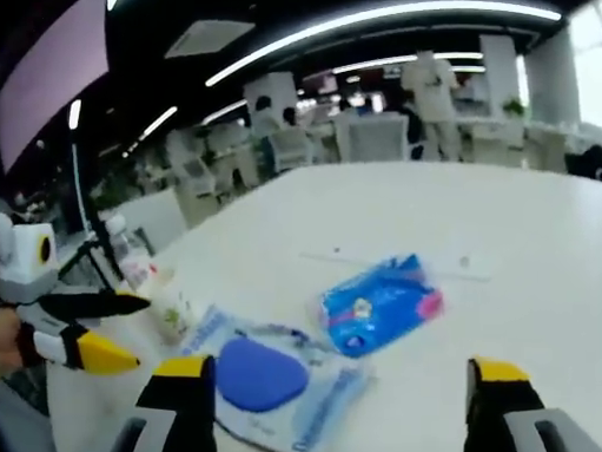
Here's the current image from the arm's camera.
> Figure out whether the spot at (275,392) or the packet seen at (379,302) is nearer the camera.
the spot at (275,392)
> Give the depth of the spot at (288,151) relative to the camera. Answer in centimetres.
304.2cm
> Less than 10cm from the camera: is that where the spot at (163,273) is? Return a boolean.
false
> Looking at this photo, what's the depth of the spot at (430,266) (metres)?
0.299m
